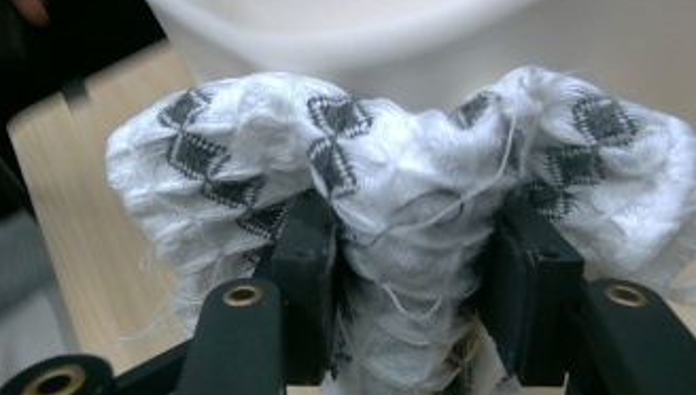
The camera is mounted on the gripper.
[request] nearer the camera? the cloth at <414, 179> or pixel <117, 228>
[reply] Looks like the cloth at <414, 179>.
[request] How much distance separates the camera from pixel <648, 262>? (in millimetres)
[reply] 88 millimetres.
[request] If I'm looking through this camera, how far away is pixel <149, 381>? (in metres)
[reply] Close to 0.064 metres.
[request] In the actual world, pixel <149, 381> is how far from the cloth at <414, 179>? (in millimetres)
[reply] Approximately 47 millimetres.
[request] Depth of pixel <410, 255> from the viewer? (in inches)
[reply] 3.0 inches or so.
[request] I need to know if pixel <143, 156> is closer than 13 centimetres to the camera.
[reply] yes
